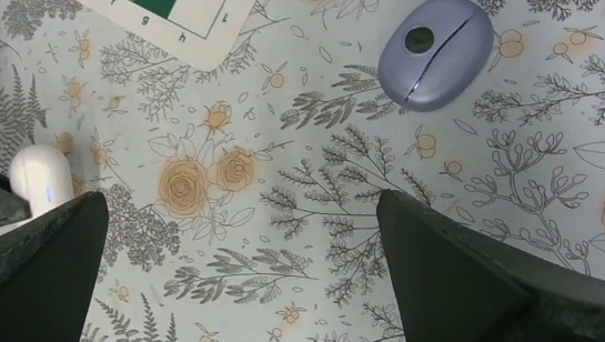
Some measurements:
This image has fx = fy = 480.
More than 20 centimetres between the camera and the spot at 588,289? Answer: no
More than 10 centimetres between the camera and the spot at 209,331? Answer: yes
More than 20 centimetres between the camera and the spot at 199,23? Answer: yes
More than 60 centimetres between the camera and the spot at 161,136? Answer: no
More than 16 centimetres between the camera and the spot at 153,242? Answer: yes
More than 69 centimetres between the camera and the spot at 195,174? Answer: no
